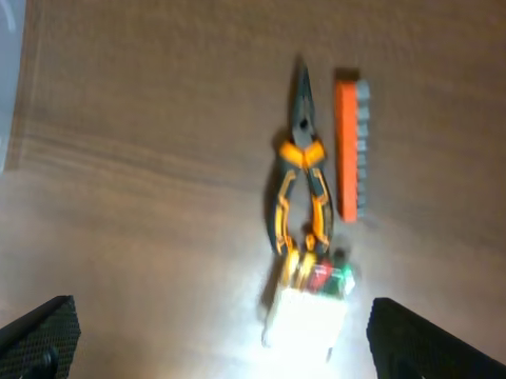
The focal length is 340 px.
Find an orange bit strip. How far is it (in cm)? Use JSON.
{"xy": [350, 147], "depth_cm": 28.3}
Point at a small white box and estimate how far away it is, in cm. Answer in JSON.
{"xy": [308, 316], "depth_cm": 32.7}
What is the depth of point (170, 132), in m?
0.300
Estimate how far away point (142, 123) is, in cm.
29.8
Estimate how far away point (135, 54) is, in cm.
28.0
